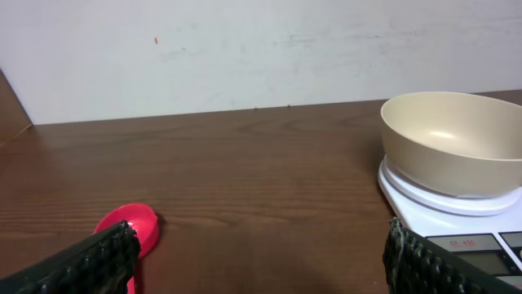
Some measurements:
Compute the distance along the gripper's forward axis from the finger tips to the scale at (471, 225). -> 13.2 cm.
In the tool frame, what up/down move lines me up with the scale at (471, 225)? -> Down 11.5 cm.
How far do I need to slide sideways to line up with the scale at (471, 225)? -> Right 21.1 cm.
